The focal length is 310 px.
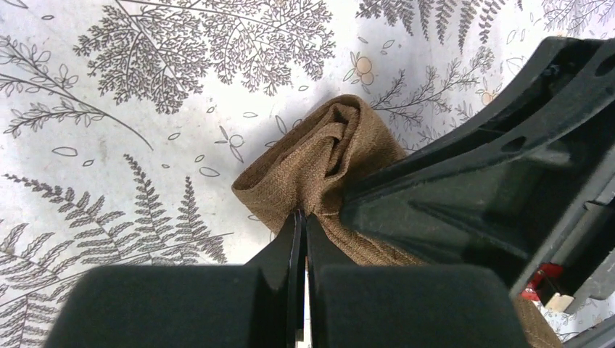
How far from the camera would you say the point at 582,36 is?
0.257 metres

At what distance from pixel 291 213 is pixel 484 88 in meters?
0.175

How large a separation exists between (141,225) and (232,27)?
10.5 centimetres

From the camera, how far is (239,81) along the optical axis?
6.12 inches

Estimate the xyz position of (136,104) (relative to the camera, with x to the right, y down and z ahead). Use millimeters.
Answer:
(-78, -33, 140)

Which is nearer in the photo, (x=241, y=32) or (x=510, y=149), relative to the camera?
(x=510, y=149)

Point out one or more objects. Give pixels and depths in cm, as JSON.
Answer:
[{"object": "fabric", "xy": [325, 156], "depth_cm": 14.8}]

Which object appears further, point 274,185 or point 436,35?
point 436,35

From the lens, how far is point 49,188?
13.1 cm

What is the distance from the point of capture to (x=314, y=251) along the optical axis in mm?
94

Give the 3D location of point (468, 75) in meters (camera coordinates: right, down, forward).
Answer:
(0.110, -0.071, 0.214)

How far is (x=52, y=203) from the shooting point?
0.132 metres

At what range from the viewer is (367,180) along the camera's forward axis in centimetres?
15.1

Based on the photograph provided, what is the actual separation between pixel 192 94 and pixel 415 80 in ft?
0.440

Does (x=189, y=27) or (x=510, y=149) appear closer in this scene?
(x=510, y=149)

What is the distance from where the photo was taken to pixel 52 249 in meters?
0.134

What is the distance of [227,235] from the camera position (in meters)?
0.164

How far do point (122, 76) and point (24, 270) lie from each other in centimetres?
9.3
